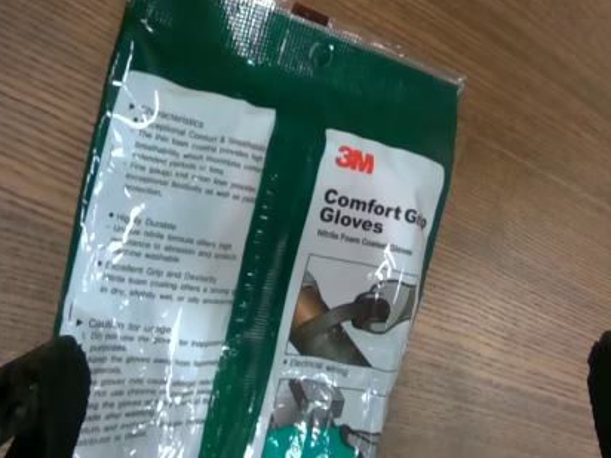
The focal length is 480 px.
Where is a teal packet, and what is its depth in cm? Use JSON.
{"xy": [270, 160], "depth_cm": 17.3}
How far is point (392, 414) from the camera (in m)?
0.214
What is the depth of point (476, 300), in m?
0.232
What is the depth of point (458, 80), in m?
0.225
